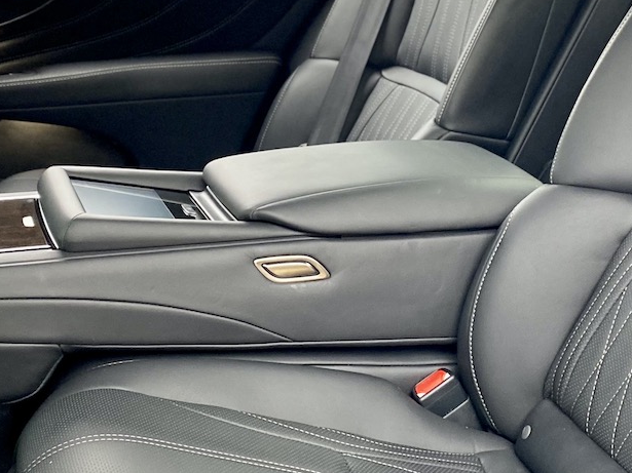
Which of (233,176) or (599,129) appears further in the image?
(233,176)

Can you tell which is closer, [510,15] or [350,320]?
[350,320]

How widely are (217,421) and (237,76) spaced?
5.35 ft

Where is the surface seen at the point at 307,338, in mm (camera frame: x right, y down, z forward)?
(-11, 149, 1806)

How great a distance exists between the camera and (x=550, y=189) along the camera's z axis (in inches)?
66.2

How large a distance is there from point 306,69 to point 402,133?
0.44 m

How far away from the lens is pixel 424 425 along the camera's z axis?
1.73m

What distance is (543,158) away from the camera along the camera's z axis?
2.30 m

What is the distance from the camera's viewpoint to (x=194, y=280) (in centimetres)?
174

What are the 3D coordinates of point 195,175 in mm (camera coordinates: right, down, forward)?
(-203, -104, 2105)

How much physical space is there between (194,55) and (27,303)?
1511 mm

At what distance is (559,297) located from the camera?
64.9 inches

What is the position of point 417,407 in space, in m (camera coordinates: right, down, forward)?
(0.15, 0.25, 1.77)

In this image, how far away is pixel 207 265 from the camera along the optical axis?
174 centimetres

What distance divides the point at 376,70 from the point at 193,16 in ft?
2.06

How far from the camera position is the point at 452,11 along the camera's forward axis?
2.48 meters

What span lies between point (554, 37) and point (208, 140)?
109 centimetres

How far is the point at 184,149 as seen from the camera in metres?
3.06

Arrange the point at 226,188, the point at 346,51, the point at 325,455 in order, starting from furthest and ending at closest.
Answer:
the point at 346,51 → the point at 226,188 → the point at 325,455

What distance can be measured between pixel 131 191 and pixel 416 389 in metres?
0.55

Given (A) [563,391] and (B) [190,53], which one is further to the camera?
(B) [190,53]

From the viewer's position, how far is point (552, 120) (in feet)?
7.46

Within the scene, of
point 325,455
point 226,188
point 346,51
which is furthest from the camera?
point 346,51
